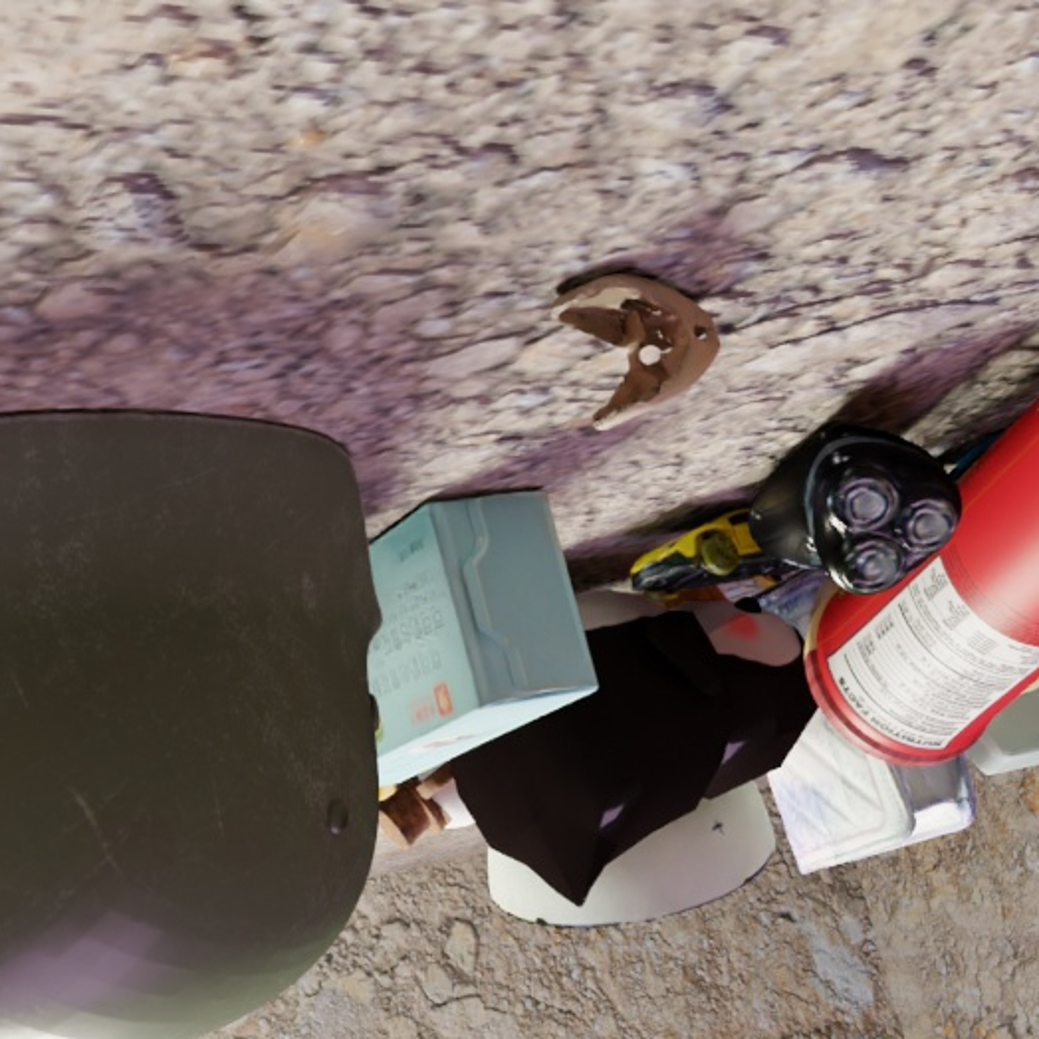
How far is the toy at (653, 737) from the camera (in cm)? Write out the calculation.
Edges: (452, 763), (784, 760)
True size ≈ 15.5 cm
Apparent size = √((784 - 452)² + (763 - 760)²) = 332 px
Focal length ≈ 1820 px
Distance from the camera = focal length · true size / apparent size = 1820 · 15.5 / 332 = 85.0 cm
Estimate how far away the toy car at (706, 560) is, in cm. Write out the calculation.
Edges: (628, 582), (804, 571)
True size ≈ 7.4 cm
Apparent size = √((804 - 628)² + (582 - 571)²) = 176 px
Distance from the camera = focal length · true size / apparent size = 1820 · 7.4 / 176 = 76.5 cm
